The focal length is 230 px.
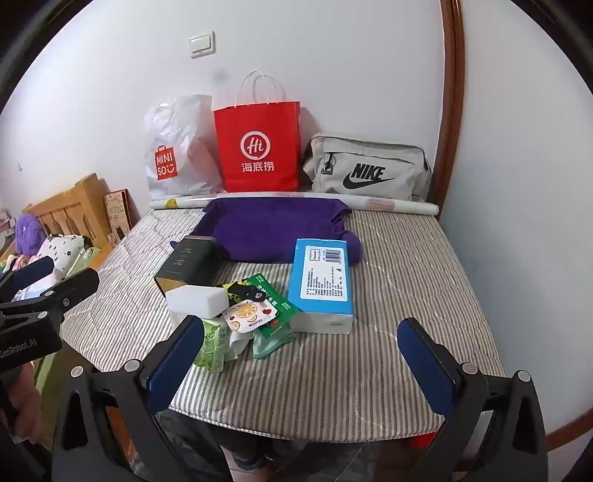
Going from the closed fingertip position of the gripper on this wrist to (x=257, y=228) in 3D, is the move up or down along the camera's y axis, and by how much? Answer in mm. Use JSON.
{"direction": "up", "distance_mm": 93}

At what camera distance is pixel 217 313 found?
0.28 metres

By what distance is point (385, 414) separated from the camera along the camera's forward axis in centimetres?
22.5

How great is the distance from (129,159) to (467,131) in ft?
4.08

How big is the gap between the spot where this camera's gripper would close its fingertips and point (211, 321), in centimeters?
18.8

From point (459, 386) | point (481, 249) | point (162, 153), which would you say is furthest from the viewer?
point (162, 153)

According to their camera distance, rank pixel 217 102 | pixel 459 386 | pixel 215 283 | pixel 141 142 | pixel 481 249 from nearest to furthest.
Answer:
pixel 459 386, pixel 215 283, pixel 481 249, pixel 217 102, pixel 141 142

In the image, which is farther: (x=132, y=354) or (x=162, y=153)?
(x=162, y=153)

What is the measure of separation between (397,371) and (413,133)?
70.6 centimetres

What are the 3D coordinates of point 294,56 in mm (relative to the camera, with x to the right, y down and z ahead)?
(-20, -580, 492)

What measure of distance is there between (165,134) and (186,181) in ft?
0.55

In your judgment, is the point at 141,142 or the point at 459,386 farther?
the point at 141,142

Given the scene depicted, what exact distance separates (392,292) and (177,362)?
0.38 m

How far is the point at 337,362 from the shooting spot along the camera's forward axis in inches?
11.41

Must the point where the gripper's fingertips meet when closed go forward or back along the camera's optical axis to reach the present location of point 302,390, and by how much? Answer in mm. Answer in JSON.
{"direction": "forward", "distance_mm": 130}

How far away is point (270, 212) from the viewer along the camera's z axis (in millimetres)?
578

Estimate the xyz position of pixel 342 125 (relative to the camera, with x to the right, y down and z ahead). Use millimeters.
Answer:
(128, -400, 633)

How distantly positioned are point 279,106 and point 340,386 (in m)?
0.62

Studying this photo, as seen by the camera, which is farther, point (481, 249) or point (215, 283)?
point (481, 249)

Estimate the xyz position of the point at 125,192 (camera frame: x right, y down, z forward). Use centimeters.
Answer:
(-78.8, -26.6, 77.1)

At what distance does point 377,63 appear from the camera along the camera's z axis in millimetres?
486

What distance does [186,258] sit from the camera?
36.2 centimetres

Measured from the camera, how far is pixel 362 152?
1.854ft

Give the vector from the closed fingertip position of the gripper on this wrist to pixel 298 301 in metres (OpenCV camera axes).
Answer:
(-0.006, 0.029, 0.170)

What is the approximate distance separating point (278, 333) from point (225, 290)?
0.10 meters

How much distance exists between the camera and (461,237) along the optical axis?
59.8cm

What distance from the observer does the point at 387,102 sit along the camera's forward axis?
1.860ft
